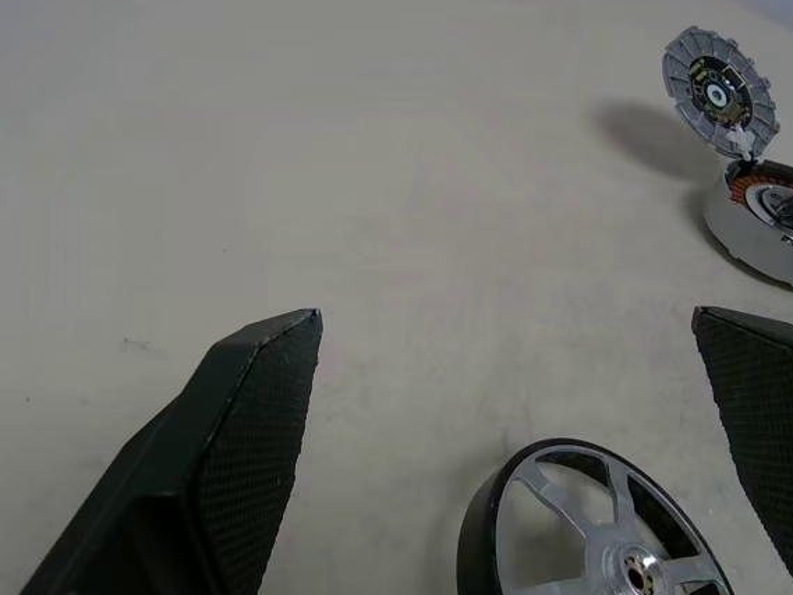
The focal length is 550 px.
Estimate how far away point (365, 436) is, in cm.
16.2
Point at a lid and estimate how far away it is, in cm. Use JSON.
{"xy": [717, 87], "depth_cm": 31.3}
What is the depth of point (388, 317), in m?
0.198
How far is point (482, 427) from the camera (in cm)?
17.4
